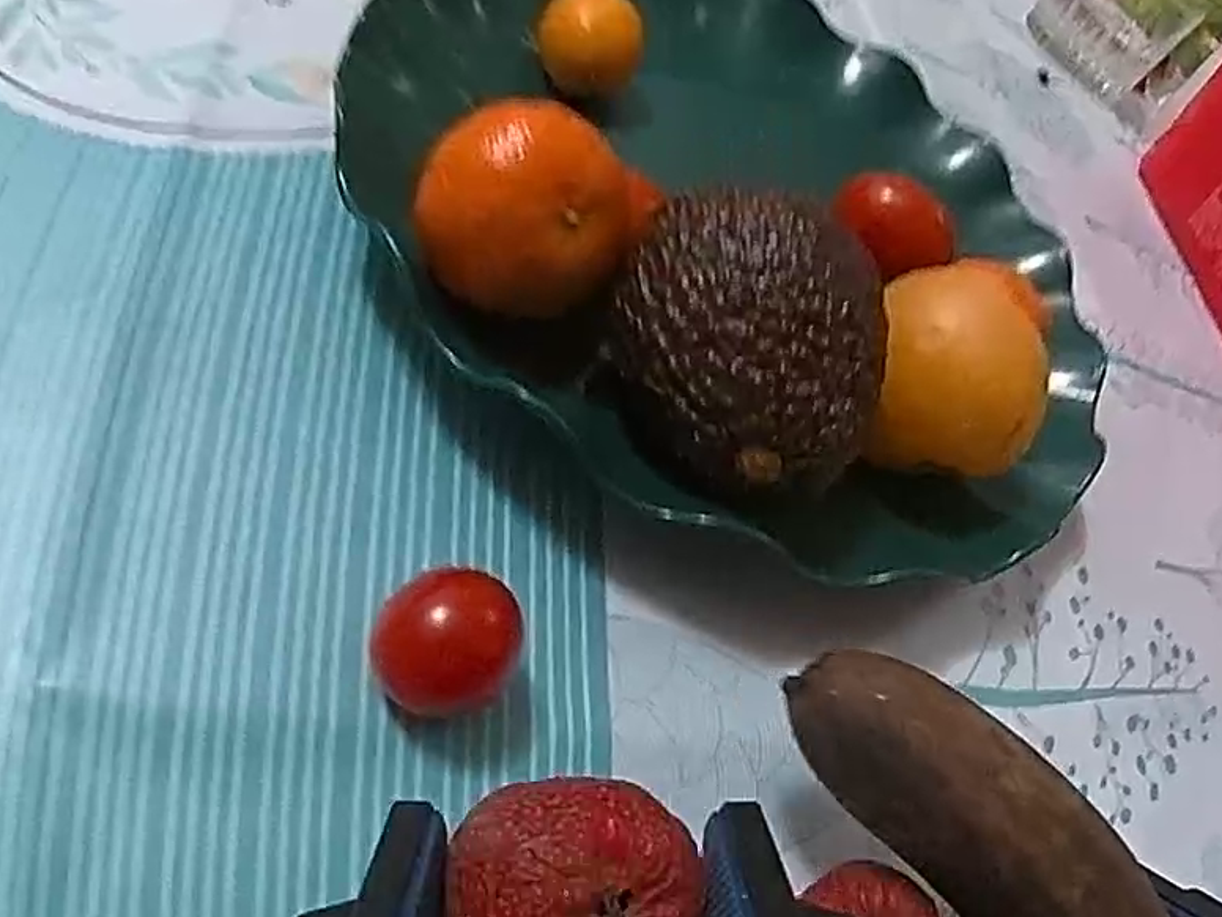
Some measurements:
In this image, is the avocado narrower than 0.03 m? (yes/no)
no
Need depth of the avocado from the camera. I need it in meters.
approximately 0.177 m
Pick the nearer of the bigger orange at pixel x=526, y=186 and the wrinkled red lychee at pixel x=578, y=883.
the wrinkled red lychee
